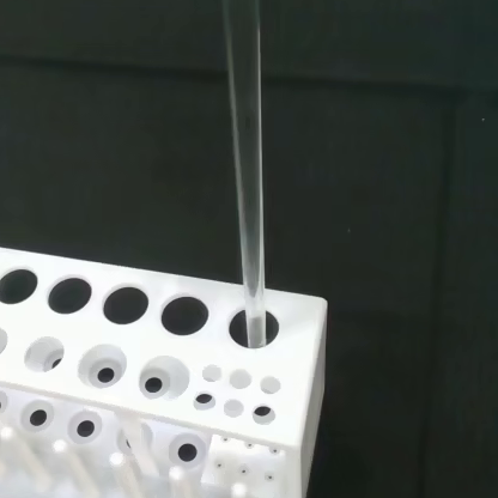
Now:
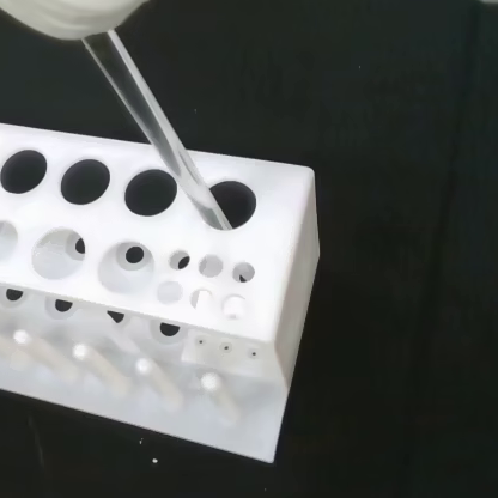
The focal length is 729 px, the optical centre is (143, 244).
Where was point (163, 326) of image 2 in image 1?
[182, 449]
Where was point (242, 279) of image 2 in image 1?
[269, 391]
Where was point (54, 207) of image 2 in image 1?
[98, 325]
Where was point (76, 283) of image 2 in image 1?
[117, 391]
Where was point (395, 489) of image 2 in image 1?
out of view
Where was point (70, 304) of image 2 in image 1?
[93, 427]
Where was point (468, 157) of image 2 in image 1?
[449, 310]
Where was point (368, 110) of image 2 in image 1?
[359, 267]
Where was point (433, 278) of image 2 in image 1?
[428, 414]
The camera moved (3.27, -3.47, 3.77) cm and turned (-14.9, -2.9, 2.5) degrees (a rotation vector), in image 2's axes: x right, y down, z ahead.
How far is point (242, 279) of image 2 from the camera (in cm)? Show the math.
Same point in image 1: (269, 391)
Lens distortion: small
Without the rotation = (269, 391) rotated by (14.9, 2.9, -2.5) degrees = (307, 194)
Shift in y = 194 - 279 = -85 px
Pixels from centre = 194 - 244 = -50 px
Depth = (focal length · move down - pixels from centre · move ahead) / shift = (729 · (-3.47) - (-50) · 3.77) / (-85) = (-2529.63 - (-188.5)) / (-85) = -2341.13 / (-85) = 27.5 cm
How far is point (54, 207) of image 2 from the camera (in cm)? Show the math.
Same point in image 1: (98, 325)
Lens distortion: small
Without the rotation = (98, 325) rotated by (14.9, 2.9, -2.5) degrees = (134, 135)
Shift in x = 134 - 54 = 80 px
Pixels from centre = 134 - 143 = -9 px
Depth = (focal length · move right - pixels from centre · move ahead) / shift = (729 · 3.27 - (-9) · 3.77) / 80 = (2383.83 - (-33.93)) / 80 = 2417.76 / 80 = 30.2 cm
